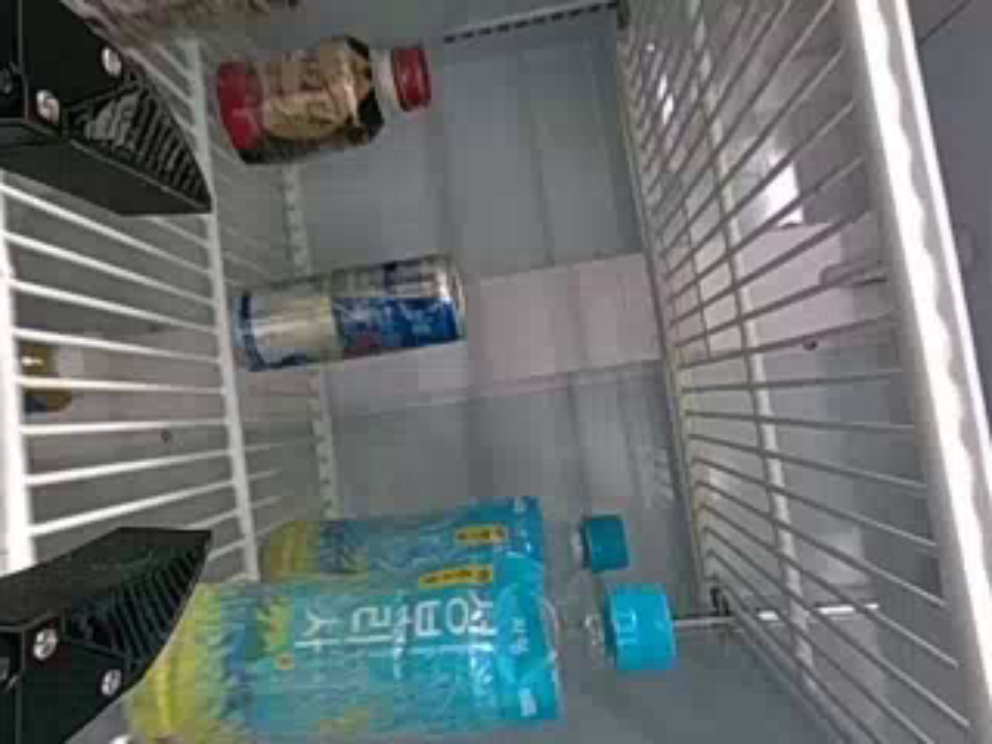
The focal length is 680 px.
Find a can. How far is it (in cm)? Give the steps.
Position in the image: (370, 311)
Edges: (236, 333), (459, 295)
Apparent span = √((459 - 236)² + (333 - 295)²) = 226 px
True span ≈ 12.9 cm
Depth = focal length · true span / apparent span = 680 · 12.9 / 226 = 38.8 cm
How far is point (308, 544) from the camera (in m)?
0.379
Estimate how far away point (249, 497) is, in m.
0.378
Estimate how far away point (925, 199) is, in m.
0.176
